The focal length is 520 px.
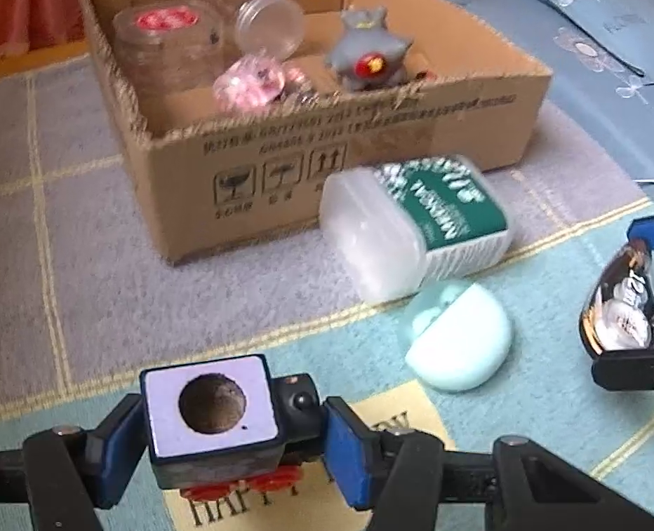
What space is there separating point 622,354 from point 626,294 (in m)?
0.040

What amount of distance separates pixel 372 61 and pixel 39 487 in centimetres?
30.5

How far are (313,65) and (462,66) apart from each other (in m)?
0.112

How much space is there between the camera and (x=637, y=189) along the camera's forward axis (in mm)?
367

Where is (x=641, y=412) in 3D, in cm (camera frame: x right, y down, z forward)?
(17.2, 7.4, 23.5)

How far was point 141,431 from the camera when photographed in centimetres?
12.5

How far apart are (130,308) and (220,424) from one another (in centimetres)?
12.6

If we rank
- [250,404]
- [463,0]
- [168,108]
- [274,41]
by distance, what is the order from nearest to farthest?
[250,404] → [168,108] → [274,41] → [463,0]

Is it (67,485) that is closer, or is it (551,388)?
(67,485)

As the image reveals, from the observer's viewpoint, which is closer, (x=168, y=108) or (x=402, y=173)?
(x=402, y=173)

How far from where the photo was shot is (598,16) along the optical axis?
847 millimetres

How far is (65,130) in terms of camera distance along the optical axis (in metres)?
0.314

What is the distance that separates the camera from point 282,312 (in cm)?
24.6

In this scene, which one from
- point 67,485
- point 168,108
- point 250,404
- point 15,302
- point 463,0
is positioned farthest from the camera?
point 463,0

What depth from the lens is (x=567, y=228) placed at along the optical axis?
31.8 centimetres

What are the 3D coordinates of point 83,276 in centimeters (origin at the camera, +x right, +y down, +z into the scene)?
(-12.1, 0.5, 24.1)

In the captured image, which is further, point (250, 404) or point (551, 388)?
point (551, 388)

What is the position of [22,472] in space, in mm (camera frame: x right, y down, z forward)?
(-59, 41, 84)

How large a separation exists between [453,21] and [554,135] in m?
0.123

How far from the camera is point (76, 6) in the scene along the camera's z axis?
0.726 m

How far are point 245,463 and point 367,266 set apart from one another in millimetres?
140

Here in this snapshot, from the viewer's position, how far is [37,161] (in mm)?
290

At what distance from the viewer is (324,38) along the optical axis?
41.1 centimetres
